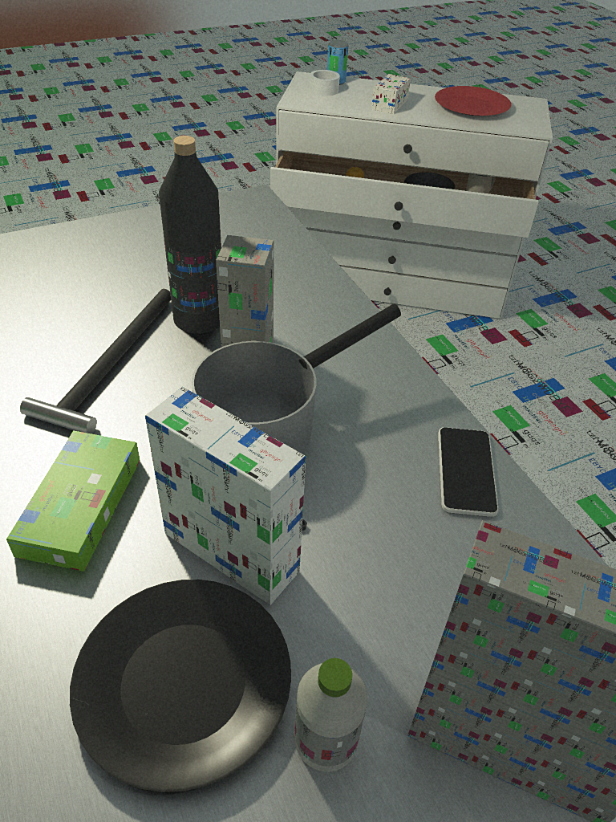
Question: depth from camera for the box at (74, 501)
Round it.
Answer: Roughly 0.88 m.

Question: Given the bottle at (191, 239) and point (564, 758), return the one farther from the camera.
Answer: The bottle at (191, 239).

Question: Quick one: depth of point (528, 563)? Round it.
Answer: Roughly 0.53 m.

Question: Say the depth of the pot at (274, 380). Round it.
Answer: Roughly 1.07 m.

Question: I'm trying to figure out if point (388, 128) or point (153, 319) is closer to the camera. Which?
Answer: Point (153, 319).

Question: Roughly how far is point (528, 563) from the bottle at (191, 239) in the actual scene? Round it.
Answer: Roughly 0.73 m.

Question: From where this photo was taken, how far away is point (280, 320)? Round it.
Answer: Roughly 1.22 m.

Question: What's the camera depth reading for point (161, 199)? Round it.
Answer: Roughly 1.04 m.

